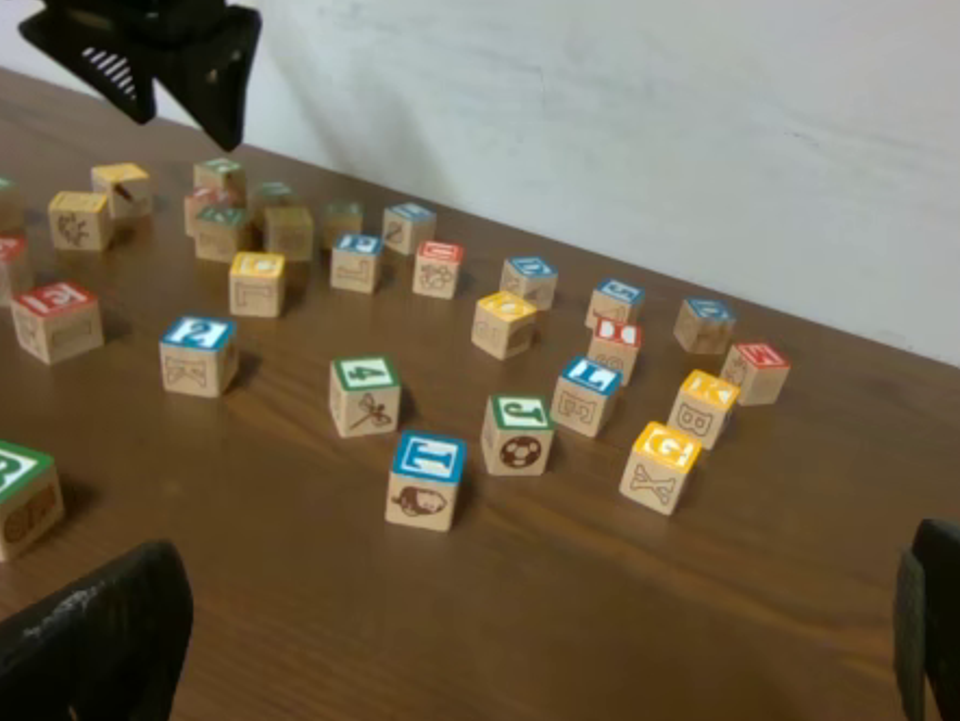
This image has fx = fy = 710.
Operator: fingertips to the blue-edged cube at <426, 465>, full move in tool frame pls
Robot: 0.049 m left / 0.111 m down / 0.191 m forward
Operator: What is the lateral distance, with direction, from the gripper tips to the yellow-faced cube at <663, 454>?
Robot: 0.064 m right
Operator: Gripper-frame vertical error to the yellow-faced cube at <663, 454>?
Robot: 0.130 m down
